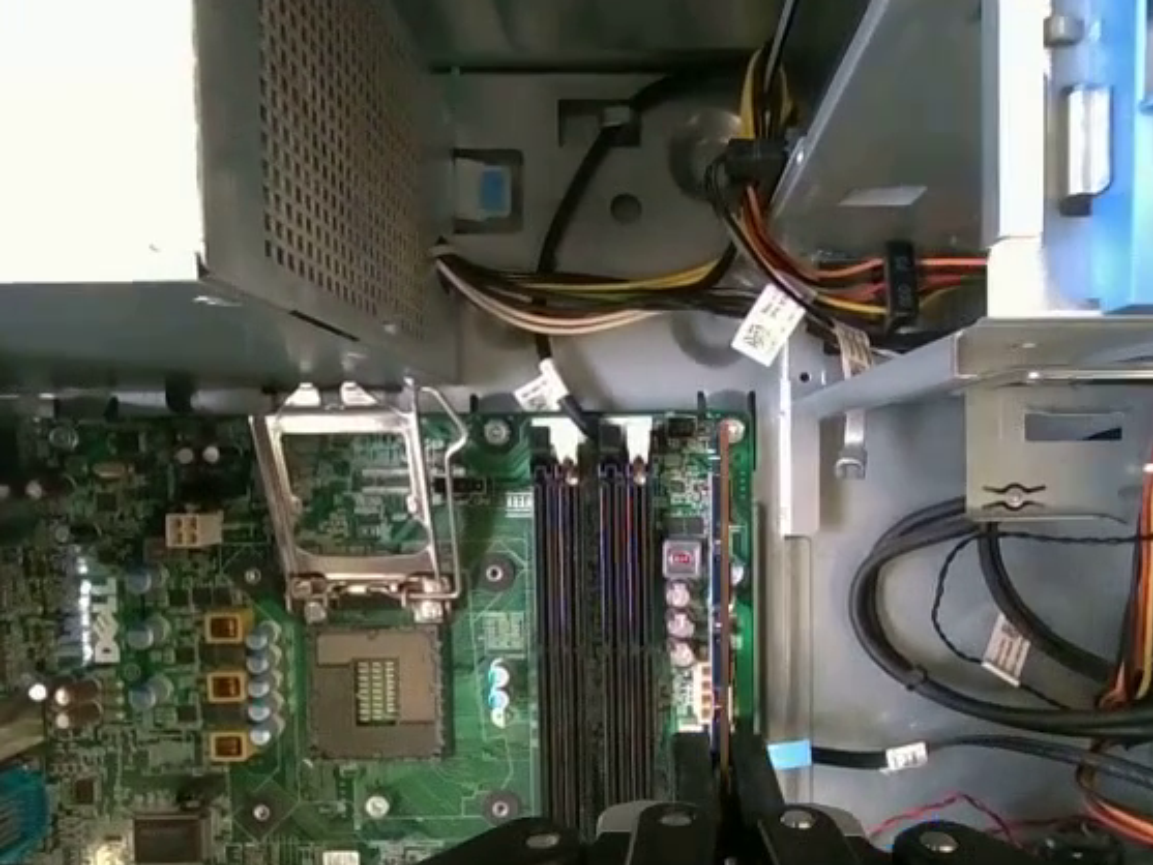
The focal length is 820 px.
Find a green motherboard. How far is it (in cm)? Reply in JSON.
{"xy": [251, 756], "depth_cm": 25.5}
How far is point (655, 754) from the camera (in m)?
0.253
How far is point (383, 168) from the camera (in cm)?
18.9
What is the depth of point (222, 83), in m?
0.113
